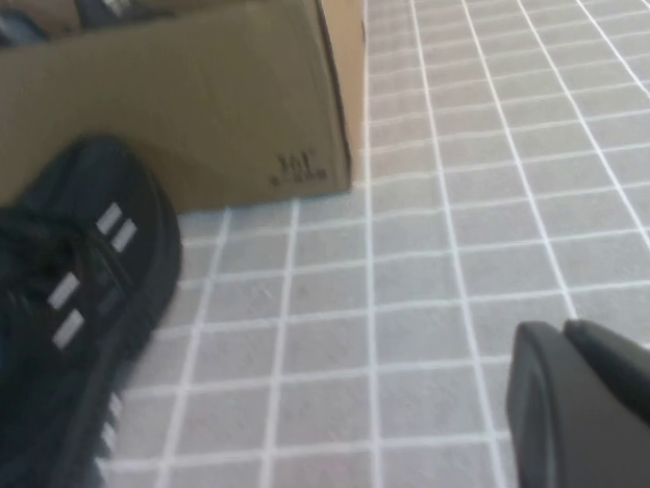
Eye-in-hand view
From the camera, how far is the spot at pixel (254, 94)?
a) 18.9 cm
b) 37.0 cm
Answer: b) 37.0 cm
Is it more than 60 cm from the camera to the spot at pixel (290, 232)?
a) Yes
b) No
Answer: b) No
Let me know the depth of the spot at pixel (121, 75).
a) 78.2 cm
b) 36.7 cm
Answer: b) 36.7 cm
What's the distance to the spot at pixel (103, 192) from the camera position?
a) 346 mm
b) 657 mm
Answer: a) 346 mm
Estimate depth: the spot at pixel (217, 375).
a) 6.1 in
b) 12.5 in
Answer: b) 12.5 in
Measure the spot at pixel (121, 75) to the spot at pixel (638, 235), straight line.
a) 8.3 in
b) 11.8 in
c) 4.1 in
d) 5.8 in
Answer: b) 11.8 in
